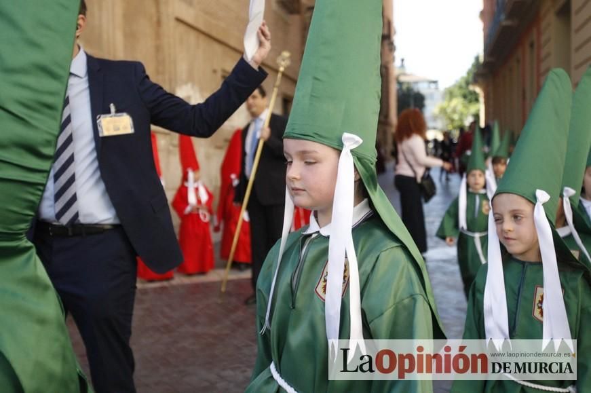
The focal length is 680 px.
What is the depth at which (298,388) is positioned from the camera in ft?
6.73

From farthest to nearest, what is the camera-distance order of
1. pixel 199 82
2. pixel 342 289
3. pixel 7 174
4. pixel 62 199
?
pixel 199 82
pixel 62 199
pixel 342 289
pixel 7 174

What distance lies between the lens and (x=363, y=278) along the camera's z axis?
77.6 inches

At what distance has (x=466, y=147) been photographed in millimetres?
17297

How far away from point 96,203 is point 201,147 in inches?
332

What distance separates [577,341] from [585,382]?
0.18 meters

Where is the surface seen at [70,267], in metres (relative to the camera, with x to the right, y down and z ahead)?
(-0.95, 0.30, 2.88)

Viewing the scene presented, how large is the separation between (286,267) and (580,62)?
34.1ft

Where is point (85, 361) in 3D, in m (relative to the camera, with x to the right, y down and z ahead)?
(-1.50, 1.18, 4.86)

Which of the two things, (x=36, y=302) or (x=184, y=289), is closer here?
(x=36, y=302)

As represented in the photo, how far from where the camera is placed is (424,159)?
7930mm

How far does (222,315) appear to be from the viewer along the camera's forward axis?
616 cm

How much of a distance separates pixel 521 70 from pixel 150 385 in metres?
20.4

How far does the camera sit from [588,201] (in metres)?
4.16

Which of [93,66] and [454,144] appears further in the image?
[454,144]

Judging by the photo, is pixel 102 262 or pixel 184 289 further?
pixel 184 289

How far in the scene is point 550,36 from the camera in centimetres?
1501

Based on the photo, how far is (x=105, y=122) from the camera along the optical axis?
2975mm

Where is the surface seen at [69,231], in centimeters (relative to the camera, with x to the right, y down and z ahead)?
(-97, 15, 291)

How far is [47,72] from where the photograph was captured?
56.6 inches

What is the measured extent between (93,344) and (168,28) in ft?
26.2

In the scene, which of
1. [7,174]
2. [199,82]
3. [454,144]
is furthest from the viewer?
[454,144]

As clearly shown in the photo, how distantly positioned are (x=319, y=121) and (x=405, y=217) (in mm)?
6347
